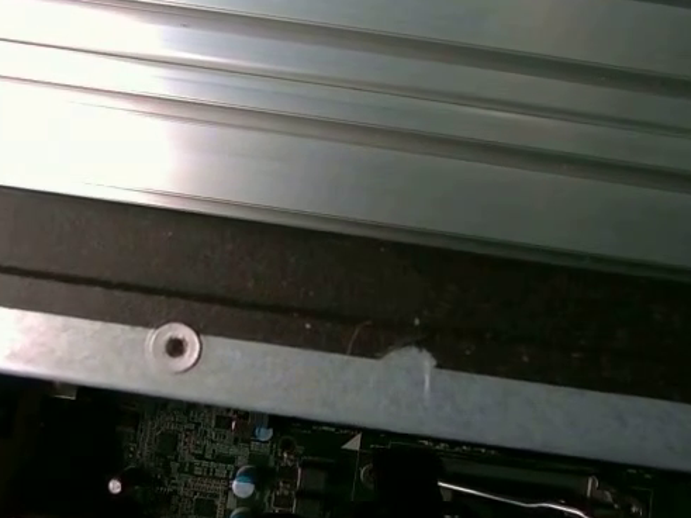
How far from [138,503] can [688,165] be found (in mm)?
254

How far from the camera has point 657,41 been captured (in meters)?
0.226

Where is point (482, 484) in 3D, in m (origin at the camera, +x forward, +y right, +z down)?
(0.200, 0.049, 0.081)

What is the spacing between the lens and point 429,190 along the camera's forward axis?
234mm

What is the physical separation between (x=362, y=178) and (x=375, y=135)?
0.019 m

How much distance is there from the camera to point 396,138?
0.767ft

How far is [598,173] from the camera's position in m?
0.229

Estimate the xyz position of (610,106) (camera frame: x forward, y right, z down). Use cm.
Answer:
(22.7, 11.1, -6.4)

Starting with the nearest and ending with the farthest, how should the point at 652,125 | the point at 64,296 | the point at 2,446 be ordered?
1. the point at 64,296
2. the point at 2,446
3. the point at 652,125

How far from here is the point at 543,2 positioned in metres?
0.228

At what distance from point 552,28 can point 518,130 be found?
0.045 m

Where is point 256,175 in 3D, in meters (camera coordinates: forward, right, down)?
(0.237, -0.038, -0.036)

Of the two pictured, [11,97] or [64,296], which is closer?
[64,296]

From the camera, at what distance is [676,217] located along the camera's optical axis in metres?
0.228

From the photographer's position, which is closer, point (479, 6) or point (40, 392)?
point (40, 392)

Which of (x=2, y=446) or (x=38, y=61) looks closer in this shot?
(x=2, y=446)

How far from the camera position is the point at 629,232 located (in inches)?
9.03

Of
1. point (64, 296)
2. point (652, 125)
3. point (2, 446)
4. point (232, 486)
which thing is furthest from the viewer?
point (652, 125)

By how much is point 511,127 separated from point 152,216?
0.202m

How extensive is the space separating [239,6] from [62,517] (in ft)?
0.661

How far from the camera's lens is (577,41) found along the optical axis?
0.227 m

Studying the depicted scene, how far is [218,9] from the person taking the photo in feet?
0.769

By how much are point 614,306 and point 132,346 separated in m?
0.048
